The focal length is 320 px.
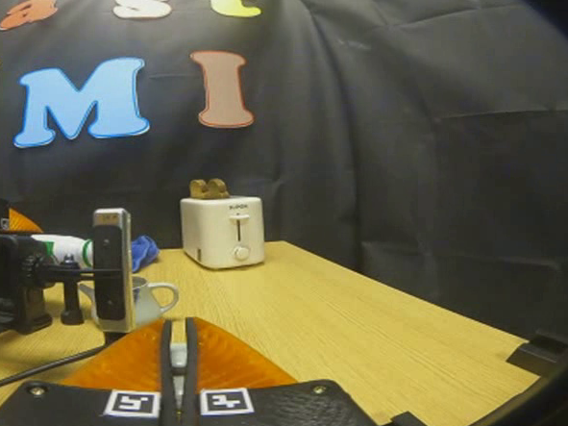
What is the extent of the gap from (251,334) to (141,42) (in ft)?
2.775

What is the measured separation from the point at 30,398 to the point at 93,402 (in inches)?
0.70

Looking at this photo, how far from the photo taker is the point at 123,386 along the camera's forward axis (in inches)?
2.77

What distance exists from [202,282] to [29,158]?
0.569 meters

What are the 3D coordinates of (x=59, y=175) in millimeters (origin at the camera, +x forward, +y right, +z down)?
(584, -533, -108)

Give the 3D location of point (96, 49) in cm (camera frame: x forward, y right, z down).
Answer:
(61.4, -46.2, -53.0)

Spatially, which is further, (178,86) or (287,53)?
(287,53)

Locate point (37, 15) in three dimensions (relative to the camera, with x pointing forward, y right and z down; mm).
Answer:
(539, -681, -752)

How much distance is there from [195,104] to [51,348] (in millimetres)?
701

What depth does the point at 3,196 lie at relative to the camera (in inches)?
20.55

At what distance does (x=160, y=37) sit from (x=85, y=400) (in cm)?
93.0

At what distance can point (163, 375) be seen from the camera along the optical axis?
0.264 ft

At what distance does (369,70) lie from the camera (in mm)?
734

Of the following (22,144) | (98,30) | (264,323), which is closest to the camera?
(264,323)

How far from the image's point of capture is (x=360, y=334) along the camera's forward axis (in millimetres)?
294

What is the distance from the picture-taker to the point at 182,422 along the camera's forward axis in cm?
5.8

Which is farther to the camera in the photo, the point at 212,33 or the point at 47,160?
the point at 212,33

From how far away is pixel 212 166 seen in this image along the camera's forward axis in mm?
754

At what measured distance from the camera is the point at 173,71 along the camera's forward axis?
27.39 inches

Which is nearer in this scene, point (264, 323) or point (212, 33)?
point (264, 323)

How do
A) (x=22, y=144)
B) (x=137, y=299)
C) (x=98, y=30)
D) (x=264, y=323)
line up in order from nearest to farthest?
(x=137, y=299) → (x=264, y=323) → (x=22, y=144) → (x=98, y=30)

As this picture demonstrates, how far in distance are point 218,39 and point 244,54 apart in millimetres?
91

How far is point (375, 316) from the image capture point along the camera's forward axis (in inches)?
13.20
